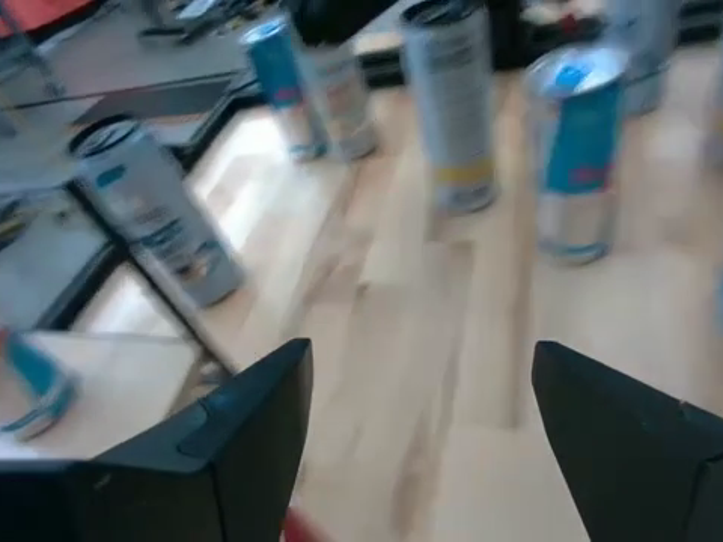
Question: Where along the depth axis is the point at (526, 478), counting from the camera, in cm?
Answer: The depth is 25.4 cm.

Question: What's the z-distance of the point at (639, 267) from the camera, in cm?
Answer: 32.4 cm.

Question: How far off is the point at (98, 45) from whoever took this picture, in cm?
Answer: That's 455.7 cm.

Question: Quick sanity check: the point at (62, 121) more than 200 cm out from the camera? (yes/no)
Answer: yes

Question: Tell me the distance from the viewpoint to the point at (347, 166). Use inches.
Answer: Depth: 20.3 in.

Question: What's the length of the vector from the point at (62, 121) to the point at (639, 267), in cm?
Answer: I'd say 402.3 cm.

